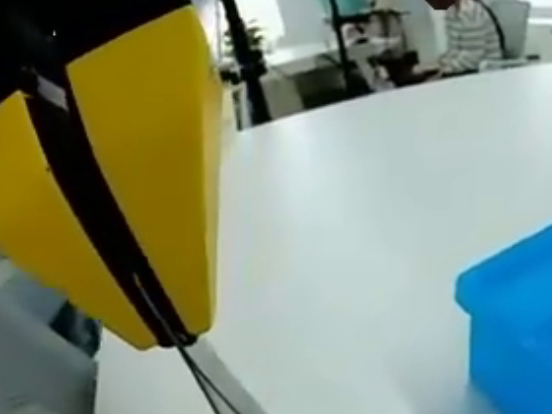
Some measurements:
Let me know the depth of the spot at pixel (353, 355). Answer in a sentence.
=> It's about 7.5 inches away.
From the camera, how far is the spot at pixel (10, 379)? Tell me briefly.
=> 7.1 inches, roughly.
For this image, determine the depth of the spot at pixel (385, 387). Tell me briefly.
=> Roughly 6.6 inches.
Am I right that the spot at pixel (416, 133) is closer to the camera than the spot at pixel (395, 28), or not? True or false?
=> true
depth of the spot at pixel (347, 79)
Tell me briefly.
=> Approximately 74.6 inches.
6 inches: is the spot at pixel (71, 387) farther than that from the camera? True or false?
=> true
